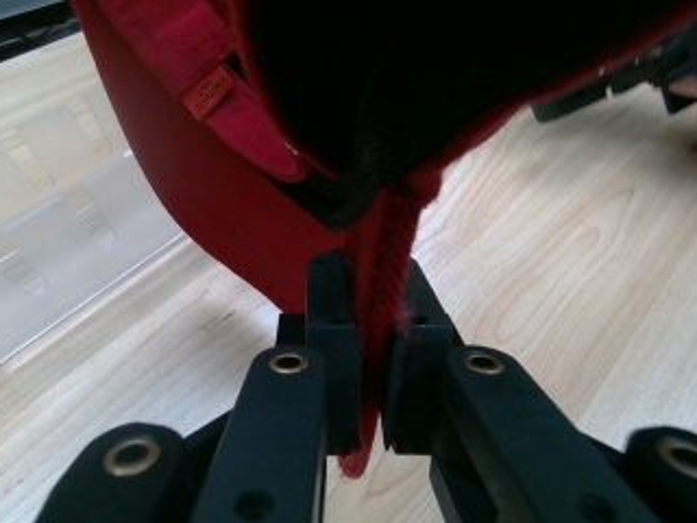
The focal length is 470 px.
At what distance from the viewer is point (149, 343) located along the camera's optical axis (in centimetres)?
22.7

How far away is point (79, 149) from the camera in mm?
257

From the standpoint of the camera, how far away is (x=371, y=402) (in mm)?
89

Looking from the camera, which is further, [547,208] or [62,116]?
[547,208]

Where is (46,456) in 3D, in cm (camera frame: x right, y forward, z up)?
(-13.0, 19.1, -8.4)

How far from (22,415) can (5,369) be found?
0.094 ft

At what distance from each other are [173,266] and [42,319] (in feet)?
0.227

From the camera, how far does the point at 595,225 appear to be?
0.949 feet

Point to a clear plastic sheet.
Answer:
[35,262]

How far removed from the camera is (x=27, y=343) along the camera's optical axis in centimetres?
22.0

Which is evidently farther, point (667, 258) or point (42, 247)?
point (667, 258)

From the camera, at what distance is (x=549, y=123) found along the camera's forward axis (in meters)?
0.353

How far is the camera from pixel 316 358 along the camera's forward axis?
70mm

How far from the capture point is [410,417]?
0.270 ft

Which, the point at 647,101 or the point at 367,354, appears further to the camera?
the point at 647,101

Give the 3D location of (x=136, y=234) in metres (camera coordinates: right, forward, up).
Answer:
(-0.112, 0.239, 0.014)

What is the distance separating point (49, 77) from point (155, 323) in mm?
289

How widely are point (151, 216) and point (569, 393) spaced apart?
0.730 ft
